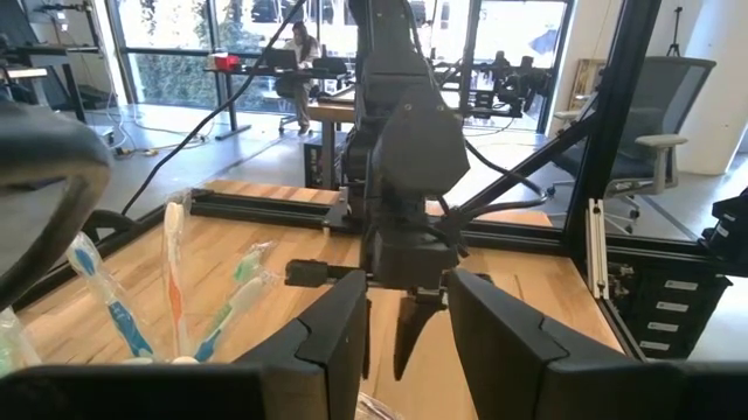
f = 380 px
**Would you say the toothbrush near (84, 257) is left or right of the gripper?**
left

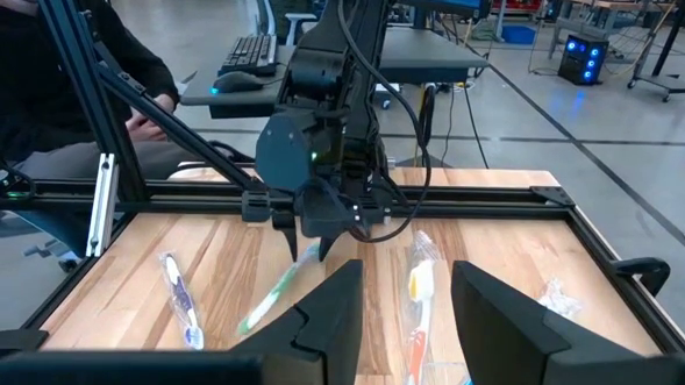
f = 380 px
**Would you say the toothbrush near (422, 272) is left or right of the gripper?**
right

